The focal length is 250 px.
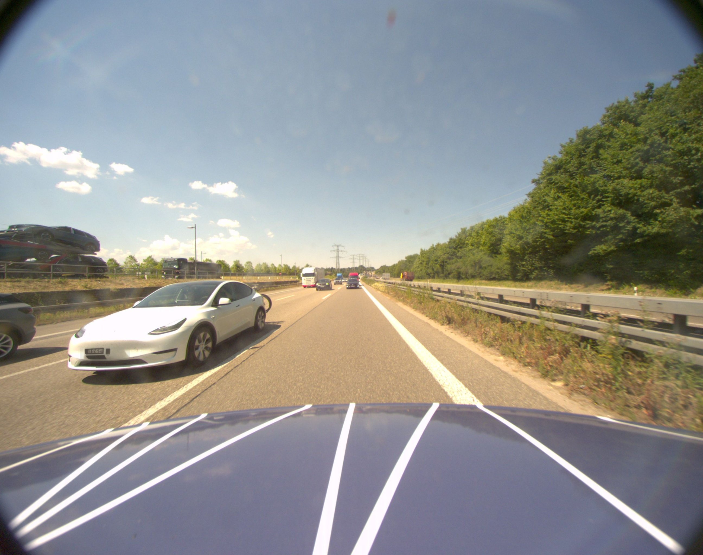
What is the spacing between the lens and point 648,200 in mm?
20024

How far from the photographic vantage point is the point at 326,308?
45.0 ft

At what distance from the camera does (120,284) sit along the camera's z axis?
18.4 m

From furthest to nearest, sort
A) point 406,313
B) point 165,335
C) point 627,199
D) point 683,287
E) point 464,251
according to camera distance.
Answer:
point 464,251 > point 627,199 > point 683,287 > point 406,313 > point 165,335

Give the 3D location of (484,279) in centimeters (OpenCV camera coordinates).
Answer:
(2762, -19, 5179)

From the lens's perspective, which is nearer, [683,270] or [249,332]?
[249,332]

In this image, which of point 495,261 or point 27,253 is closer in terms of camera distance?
point 27,253

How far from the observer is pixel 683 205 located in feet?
64.0

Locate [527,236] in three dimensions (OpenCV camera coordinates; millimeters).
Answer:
(24650, -6102, 34847)

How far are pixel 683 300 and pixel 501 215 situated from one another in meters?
33.9

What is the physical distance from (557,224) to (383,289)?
21.2 metres

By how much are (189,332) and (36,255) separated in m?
21.6

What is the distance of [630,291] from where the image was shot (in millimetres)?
22688

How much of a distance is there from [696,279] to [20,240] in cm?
4936

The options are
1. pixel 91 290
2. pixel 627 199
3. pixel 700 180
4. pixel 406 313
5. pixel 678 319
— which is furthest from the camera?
pixel 627 199

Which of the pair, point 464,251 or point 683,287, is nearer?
point 683,287

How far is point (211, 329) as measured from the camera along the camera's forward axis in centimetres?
493

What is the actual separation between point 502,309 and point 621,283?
2820 cm

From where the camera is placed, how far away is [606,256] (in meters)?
25.8

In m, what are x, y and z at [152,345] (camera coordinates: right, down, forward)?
(-3.23, 1.05, 3.97)

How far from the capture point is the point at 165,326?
4381 mm

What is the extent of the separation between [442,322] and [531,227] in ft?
114

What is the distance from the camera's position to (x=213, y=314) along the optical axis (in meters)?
5.22
